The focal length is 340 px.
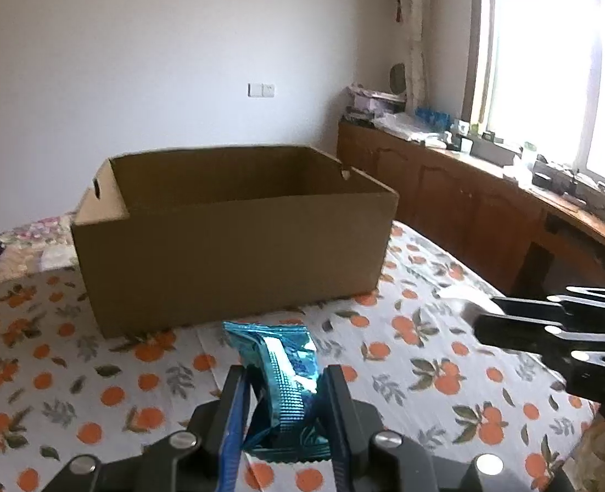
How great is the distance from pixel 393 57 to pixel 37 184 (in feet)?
8.48

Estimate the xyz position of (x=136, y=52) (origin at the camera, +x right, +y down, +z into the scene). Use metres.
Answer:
(-0.913, -1.140, 1.531)

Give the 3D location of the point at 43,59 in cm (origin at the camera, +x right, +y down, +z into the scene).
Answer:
(-141.0, -111.9, 124.9)

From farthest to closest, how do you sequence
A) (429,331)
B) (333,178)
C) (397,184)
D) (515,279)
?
(397,184), (515,279), (333,178), (429,331)

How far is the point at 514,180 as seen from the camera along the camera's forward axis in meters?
1.23

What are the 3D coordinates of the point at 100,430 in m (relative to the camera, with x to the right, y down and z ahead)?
(-0.152, 0.133, 0.190)

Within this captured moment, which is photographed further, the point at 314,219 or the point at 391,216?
the point at 391,216

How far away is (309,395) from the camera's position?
103 mm

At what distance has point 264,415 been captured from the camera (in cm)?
9.6

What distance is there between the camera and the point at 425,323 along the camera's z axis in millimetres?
349

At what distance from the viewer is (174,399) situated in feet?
0.76

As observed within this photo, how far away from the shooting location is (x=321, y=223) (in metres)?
0.31

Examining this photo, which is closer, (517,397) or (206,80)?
(517,397)

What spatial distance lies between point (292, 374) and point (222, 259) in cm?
19.3

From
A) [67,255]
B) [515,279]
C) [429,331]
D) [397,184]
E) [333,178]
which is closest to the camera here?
[429,331]

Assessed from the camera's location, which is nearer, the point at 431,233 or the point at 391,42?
the point at 431,233

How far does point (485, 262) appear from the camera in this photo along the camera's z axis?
143.1cm

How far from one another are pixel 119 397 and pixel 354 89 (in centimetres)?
235.2

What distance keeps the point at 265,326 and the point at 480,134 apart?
2.04m

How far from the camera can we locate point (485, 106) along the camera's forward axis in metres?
1.75

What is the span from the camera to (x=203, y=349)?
0.28 metres

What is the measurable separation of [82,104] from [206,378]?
195.3cm

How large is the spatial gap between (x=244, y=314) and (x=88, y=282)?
0.508ft
